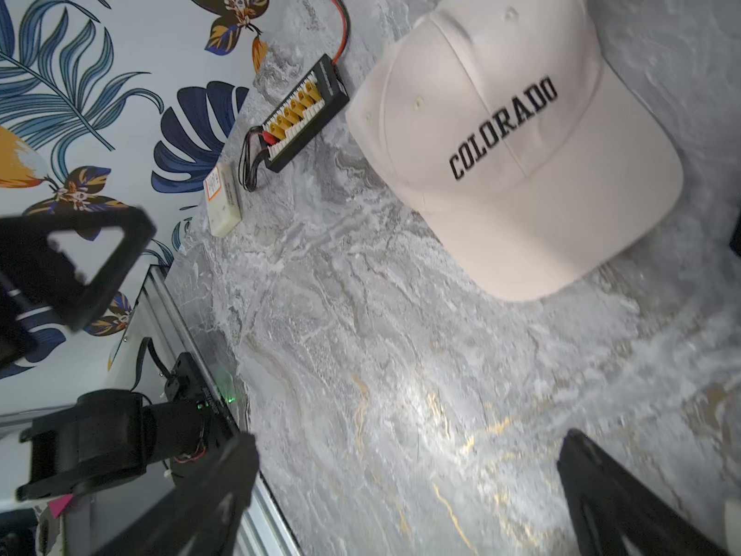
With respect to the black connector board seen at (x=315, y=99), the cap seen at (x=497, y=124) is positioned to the right in the frame.
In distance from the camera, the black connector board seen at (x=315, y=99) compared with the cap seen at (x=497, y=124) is farther.
